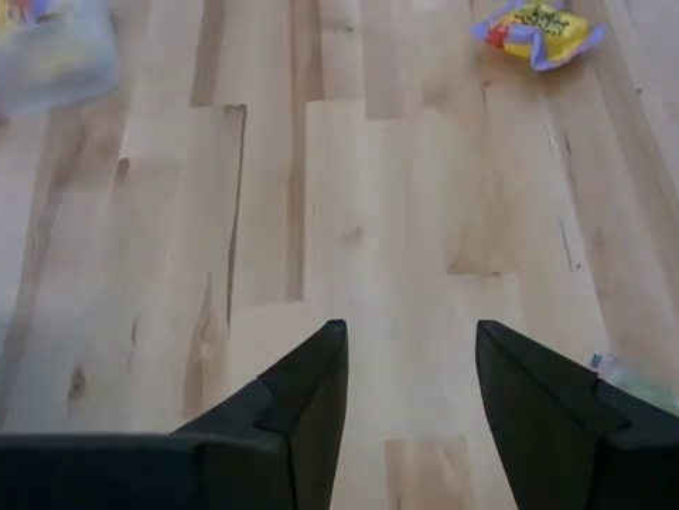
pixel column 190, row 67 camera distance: 36 centimetres.
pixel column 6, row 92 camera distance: 33 centimetres.
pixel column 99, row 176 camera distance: 32 centimetres.
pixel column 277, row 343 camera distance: 27 centimetres.
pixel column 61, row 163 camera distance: 33 centimetres.
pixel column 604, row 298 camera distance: 26 centimetres.
